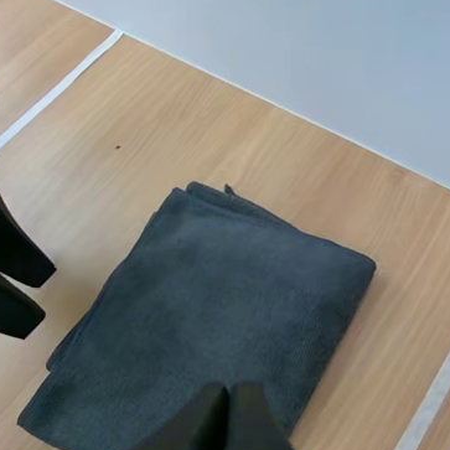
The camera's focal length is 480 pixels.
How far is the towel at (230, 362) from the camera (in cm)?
35.0
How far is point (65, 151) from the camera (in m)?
0.443
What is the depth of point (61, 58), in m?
0.496
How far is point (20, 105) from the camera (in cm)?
47.1
